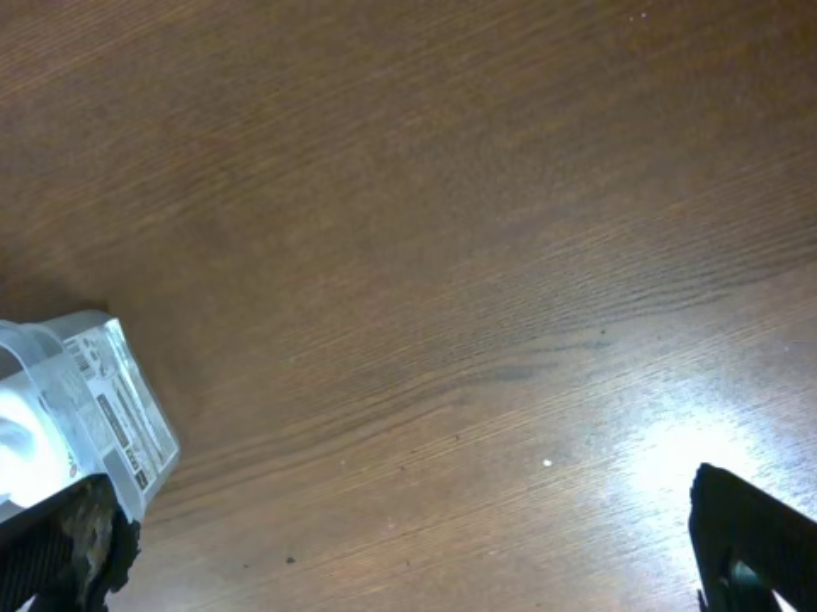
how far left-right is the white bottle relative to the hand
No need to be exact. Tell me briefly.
17cm to the left, more or less.

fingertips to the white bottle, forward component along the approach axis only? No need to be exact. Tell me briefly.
About 12cm.

